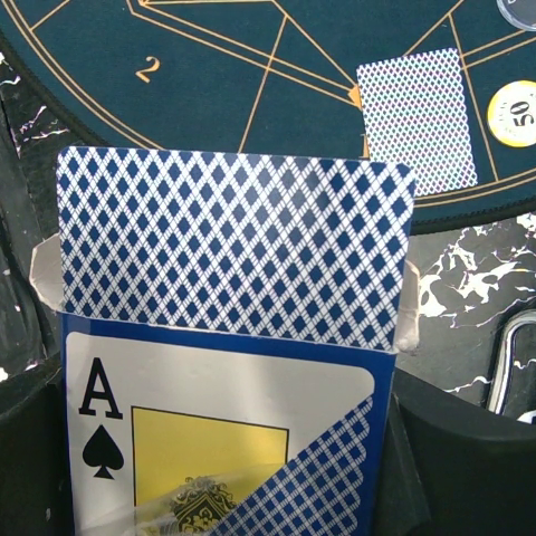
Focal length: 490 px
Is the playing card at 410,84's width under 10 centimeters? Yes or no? yes
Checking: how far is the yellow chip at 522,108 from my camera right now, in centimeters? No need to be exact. 30
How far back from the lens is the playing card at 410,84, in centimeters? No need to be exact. 30
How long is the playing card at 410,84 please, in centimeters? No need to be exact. 9
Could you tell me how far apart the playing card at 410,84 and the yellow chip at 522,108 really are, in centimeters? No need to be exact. 7
